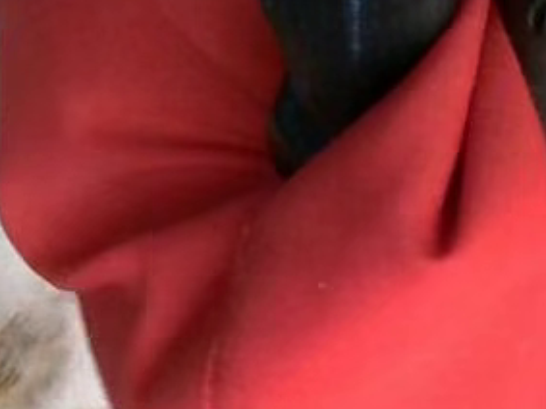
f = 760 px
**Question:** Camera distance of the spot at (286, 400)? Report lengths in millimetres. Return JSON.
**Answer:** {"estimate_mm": 69}

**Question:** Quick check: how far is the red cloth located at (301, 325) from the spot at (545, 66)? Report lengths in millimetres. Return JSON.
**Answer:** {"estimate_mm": 30}

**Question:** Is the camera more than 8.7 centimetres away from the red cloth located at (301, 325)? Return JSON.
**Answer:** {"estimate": false}

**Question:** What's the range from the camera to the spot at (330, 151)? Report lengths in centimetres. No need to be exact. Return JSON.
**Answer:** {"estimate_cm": 6}

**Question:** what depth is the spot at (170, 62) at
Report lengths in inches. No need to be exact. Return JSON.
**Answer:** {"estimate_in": 4}

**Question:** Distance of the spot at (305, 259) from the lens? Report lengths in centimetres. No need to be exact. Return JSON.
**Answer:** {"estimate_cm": 6}

